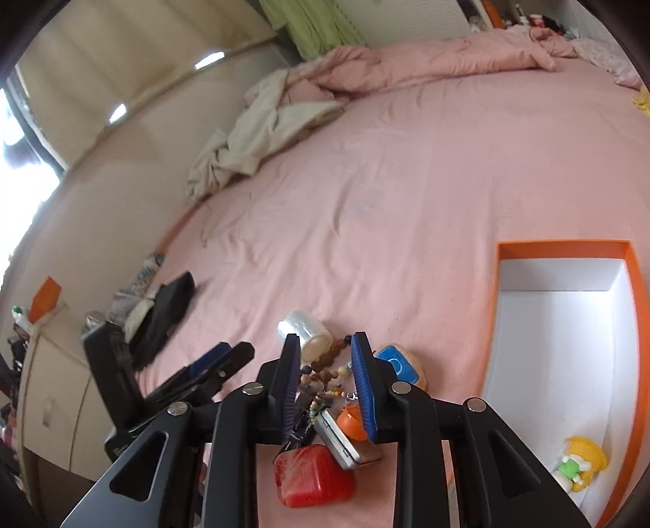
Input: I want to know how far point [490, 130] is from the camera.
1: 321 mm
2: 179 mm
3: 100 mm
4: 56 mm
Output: 1: 321 mm
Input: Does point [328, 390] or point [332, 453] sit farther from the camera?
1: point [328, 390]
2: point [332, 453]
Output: 1: point [328, 390]
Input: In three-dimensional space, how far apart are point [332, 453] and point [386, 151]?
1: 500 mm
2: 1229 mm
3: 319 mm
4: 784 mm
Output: 1: 500 mm
